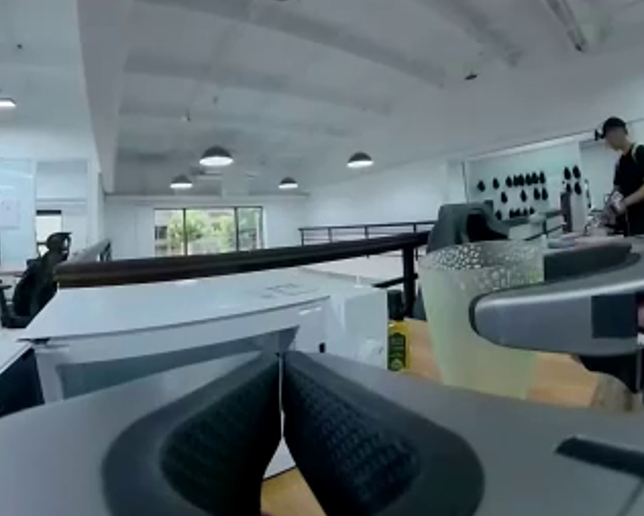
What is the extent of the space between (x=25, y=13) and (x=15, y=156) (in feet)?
9.316

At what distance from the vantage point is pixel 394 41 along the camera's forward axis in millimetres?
4252

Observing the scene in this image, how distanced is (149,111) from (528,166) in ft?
27.979

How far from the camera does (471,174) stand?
22.301ft

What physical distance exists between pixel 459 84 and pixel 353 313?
718.4 centimetres

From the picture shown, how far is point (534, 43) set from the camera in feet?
13.952

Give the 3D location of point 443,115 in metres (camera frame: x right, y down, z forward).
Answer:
(2.722, -3.011, 6.133)

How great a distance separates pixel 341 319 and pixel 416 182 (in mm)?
6814

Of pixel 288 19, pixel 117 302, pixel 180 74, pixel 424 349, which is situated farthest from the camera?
pixel 180 74

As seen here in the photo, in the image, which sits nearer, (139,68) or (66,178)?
(139,68)

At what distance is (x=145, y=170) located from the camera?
6.239 m

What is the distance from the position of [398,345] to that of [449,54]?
596.0 cm

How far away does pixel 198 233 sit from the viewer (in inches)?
252.71

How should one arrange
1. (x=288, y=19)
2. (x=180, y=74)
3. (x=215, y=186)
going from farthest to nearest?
(x=215, y=186) → (x=180, y=74) → (x=288, y=19)

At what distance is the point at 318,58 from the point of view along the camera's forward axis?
4477 millimetres

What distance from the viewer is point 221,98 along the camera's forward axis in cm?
518.7

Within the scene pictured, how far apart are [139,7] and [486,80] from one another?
254.50 inches

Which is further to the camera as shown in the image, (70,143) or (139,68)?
(70,143)

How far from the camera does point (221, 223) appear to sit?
21.500ft

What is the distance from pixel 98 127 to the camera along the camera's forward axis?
2.734 m

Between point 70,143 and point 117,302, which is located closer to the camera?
point 117,302

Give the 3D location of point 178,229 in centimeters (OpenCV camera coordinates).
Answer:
(-314.7, -56.7, 630.7)

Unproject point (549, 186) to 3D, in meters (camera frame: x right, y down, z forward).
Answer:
(5.378, -1.469, 6.427)
